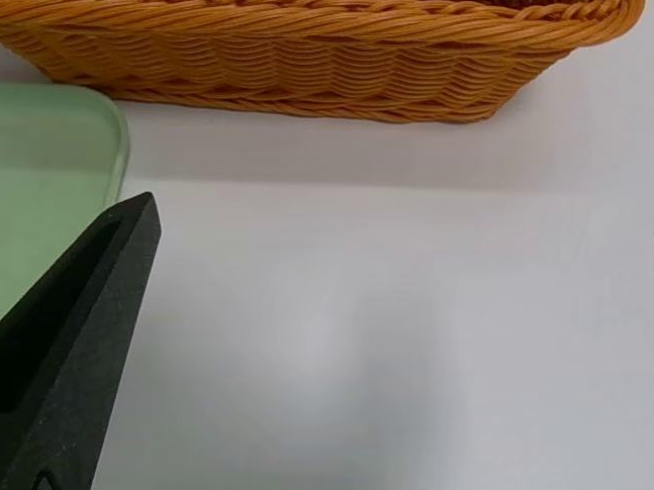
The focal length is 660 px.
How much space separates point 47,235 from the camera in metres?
0.284

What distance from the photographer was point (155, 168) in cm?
31.1

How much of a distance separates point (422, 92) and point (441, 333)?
0.364ft

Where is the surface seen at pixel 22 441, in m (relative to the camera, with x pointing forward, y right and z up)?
(0.071, -0.033, -0.021)

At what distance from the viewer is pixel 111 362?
0.100 metres

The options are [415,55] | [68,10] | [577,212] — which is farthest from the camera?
[577,212]

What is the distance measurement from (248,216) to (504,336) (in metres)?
0.123

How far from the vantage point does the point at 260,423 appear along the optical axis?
0.244m

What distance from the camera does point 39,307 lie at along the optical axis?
9.1cm

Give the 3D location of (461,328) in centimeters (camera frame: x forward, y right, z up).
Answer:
(26.9, 5.5, -3.5)

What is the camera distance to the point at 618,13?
24.5 centimetres

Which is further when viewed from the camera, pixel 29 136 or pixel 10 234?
pixel 29 136

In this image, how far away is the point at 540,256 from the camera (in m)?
0.292

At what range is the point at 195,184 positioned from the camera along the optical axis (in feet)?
1.007

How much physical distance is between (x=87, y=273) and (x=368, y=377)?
0.171m

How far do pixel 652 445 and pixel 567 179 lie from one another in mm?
131

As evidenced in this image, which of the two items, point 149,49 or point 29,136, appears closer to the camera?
point 149,49
